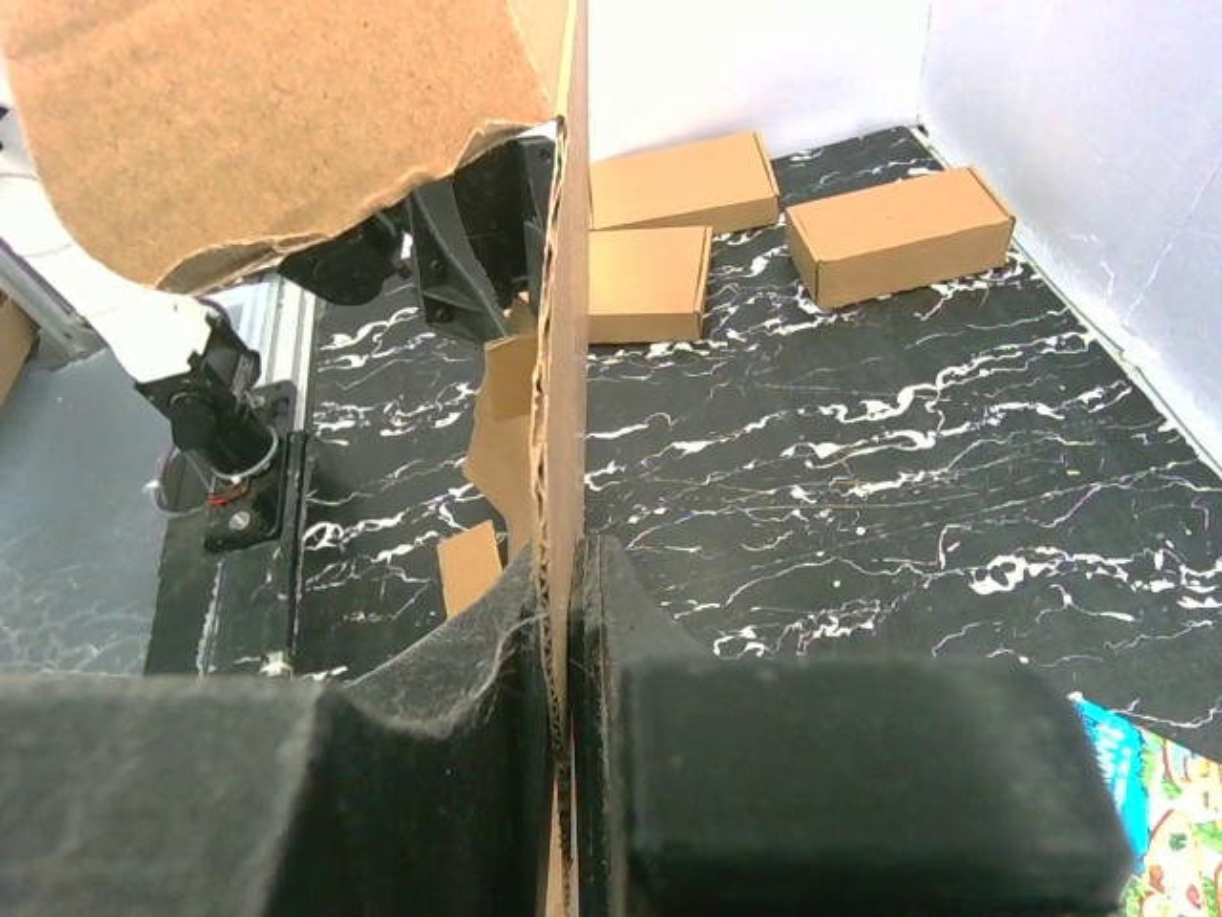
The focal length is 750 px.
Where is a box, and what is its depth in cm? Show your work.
Position in the image: (923, 230)
Opposite edges: (795, 261), (1006, 209)
Span in the image = sqrt((1006 - 795)^2 + (261 - 209)^2) = 217 px
Physical span ≈ 19.1 cm
Depth = focal length * physical span / span in the image = 750 * 19.1 / 217 = 66.0 cm
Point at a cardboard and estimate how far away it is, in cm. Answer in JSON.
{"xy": [646, 272], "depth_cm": 73.7}
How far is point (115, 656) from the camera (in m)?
0.61
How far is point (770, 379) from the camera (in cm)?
66.6
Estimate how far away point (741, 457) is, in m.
0.62
